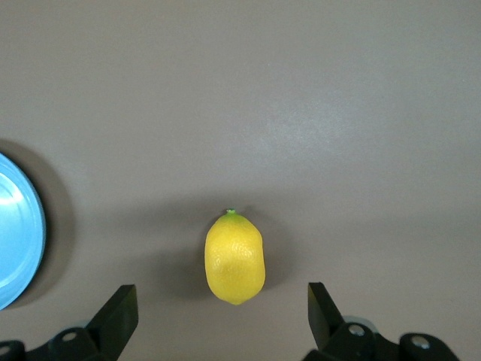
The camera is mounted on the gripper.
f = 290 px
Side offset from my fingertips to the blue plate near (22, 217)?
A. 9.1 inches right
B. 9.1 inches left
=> B
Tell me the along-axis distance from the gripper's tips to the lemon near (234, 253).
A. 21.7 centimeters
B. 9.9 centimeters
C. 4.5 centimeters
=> B
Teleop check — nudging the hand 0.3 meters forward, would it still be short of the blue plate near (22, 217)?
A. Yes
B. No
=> B
